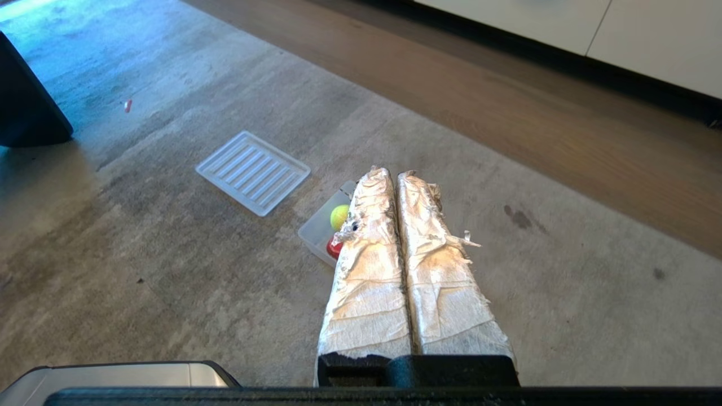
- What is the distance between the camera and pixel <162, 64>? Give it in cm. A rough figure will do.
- 131 centimetres
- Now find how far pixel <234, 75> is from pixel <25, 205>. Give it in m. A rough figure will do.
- 0.70 metres
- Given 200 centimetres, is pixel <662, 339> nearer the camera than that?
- Yes
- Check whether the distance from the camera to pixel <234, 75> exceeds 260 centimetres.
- No
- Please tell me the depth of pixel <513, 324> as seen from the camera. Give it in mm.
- 692 millimetres
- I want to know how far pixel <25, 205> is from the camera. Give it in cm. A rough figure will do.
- 95 centimetres
